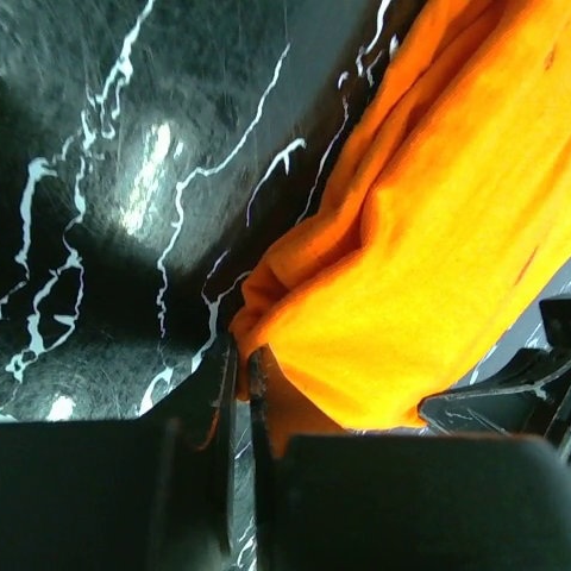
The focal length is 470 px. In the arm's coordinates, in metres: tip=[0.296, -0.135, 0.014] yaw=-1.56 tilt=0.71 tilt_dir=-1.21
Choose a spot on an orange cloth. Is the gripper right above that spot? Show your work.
Orange cloth: at (482, 163)
Where the gripper would land: (231, 338)
Offset right in the image ≈ 0.089 m
Offset up in the image ≈ 0.047 m
Image right, in the arm's axes = (cos(yaw), sin(yaw)) = (cos(-1.56), sin(-1.56)) = (0.011, -1.000)
Image up, in the arm's axes = (-sin(yaw), cos(yaw)) = (1.000, 0.011)
Move = offset right × image right + offset up × image up = 0.089 × (0.011, -1.000) + 0.047 × (1.000, 0.011) = (0.048, -0.088) m
New position = tip + move = (0.296, -0.135) + (0.048, -0.088) = (0.344, -0.223) m
Distance to move = √(0.048² + (-0.088)²) = 0.100 m
Lined up (within 0.02 m)? 0.100 ≥ 0.02, so no
